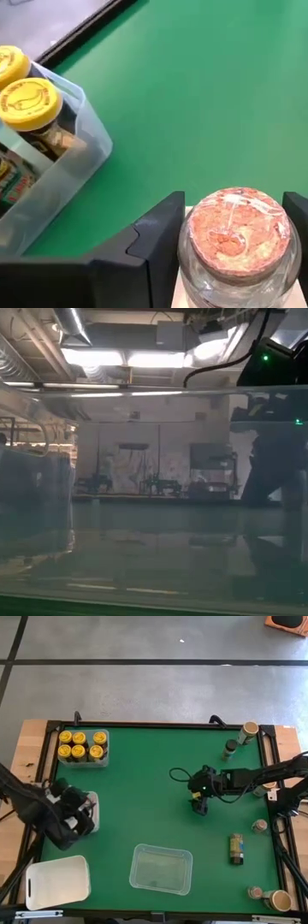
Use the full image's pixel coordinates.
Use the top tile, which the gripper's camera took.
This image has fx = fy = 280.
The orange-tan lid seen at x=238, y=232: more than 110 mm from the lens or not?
no

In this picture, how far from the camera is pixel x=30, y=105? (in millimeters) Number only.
242

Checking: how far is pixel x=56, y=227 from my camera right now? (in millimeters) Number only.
307

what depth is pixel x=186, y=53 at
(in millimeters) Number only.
375

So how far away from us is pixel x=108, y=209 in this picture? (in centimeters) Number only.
29.8

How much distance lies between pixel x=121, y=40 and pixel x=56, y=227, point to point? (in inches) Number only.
10.9

